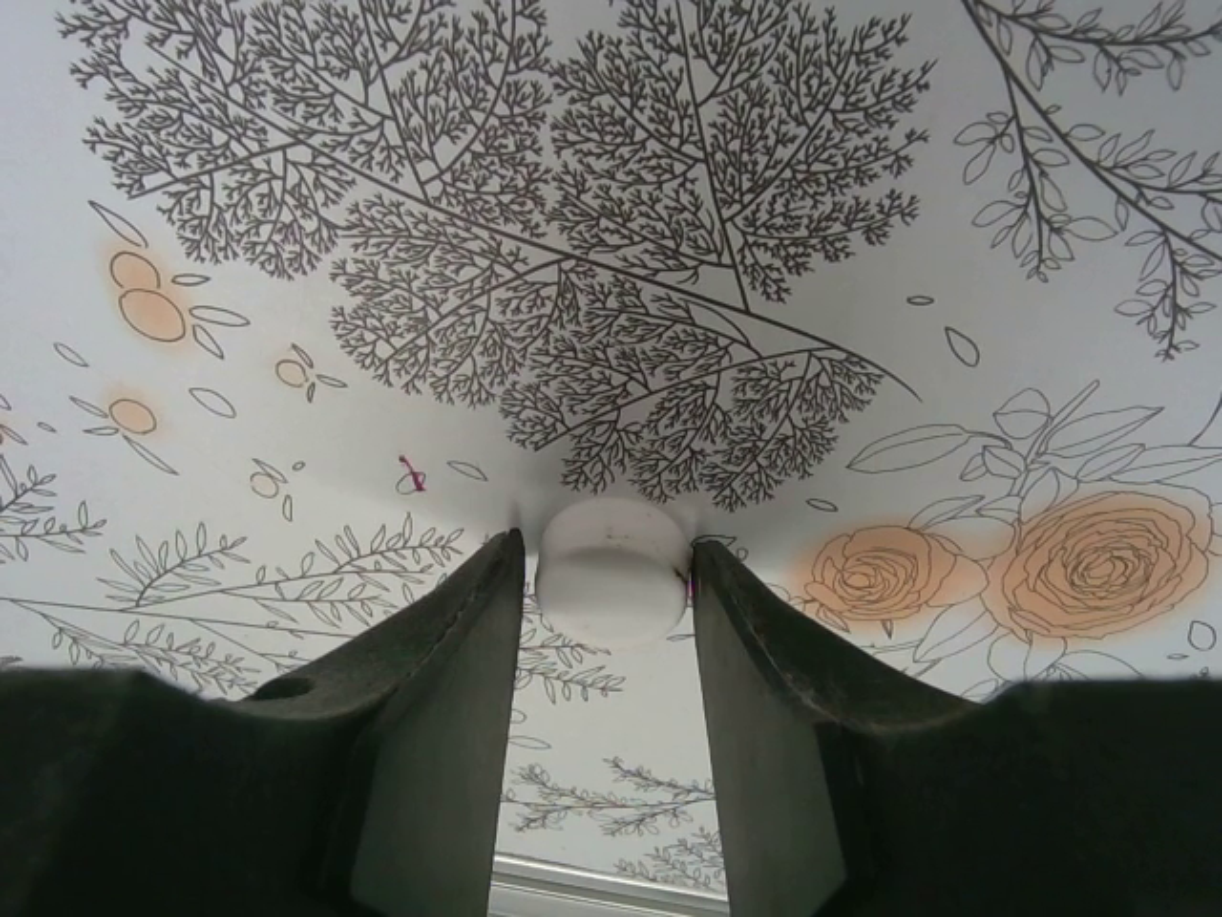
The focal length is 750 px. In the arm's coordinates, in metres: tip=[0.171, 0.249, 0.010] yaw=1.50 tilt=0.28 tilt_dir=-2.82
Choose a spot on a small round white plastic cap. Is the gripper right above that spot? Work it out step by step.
Small round white plastic cap: pixel (611, 568)
Where the gripper would land: (605, 552)
Gap right in the picture ~ 0.003 m
Gap up in the picture ~ 0.004 m
Picture right, in the arm's axes = (cos(yaw), sin(yaw)) = (cos(1.50), sin(1.50)) = (0.071, 0.997)
Picture up, in the arm's axes = (-sin(yaw), cos(yaw)) = (-0.997, 0.071)
Move = gap right * picture right + gap up * picture up = 0.003 * (0.071, 0.997) + 0.004 * (-0.997, 0.071) = (-0.004, 0.003) m
Goal = tip + move = (0.171, 0.249) + (-0.004, 0.003) = (0.167, 0.252) m
Length of the move = sqrt((-0.004)**2 + 0.003**2) = 0.005 m
Lined up (within 0.02 m)? 0.005 < 0.02, so yes
